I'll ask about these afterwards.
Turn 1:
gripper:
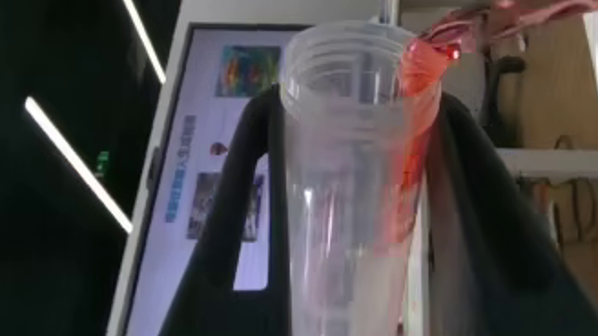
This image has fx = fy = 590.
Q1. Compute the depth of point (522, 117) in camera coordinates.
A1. around 10.1 feet

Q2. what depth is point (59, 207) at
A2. around 15.5 feet

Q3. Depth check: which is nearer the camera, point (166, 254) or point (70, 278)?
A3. point (166, 254)

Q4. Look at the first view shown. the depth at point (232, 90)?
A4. around 11.1 feet

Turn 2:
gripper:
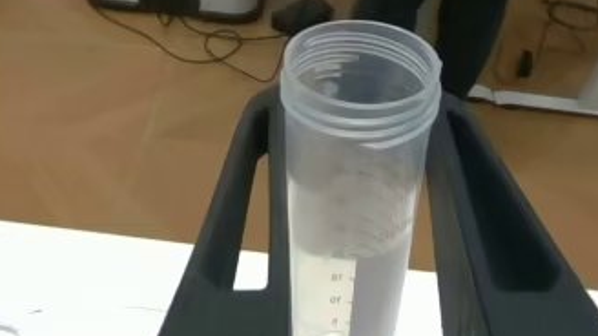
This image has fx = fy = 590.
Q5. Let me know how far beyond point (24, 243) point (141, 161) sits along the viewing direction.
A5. around 3.4 feet

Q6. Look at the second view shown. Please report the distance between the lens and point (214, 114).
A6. around 5.3 feet

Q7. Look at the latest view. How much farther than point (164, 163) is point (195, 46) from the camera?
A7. around 1.2 feet

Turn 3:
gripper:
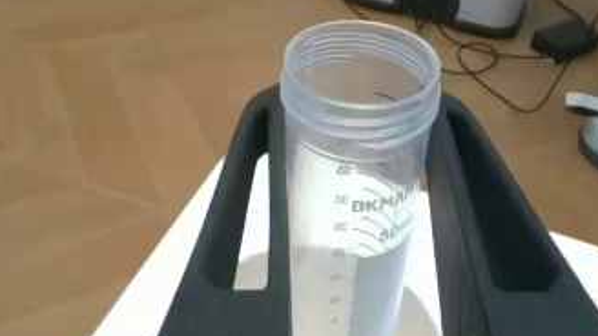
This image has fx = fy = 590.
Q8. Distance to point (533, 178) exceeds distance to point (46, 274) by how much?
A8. around 0.8 feet

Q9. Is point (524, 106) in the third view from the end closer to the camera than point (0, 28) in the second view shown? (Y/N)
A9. N

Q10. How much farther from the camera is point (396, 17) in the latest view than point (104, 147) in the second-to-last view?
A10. 1.1 feet

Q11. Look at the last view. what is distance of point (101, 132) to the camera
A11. around 4.6 feet

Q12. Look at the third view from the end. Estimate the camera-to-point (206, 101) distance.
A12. around 11.0 feet

